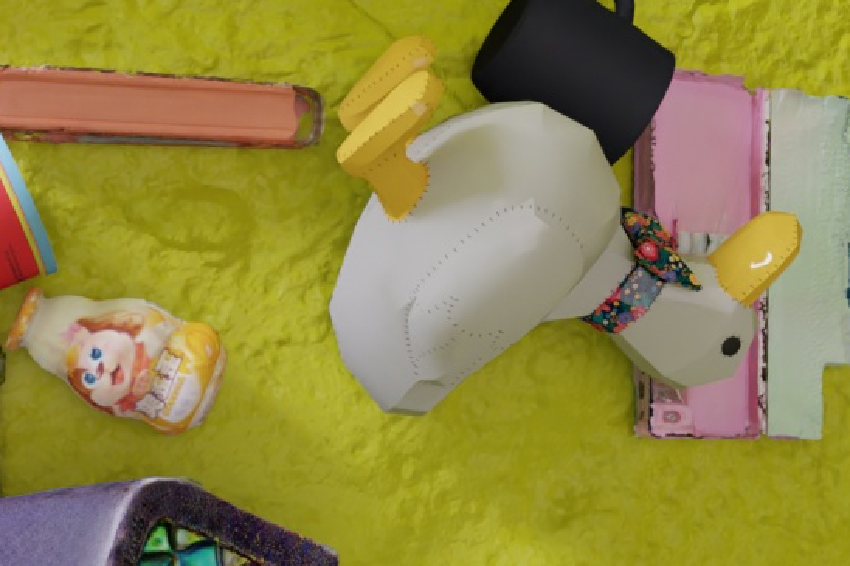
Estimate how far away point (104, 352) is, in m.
0.719
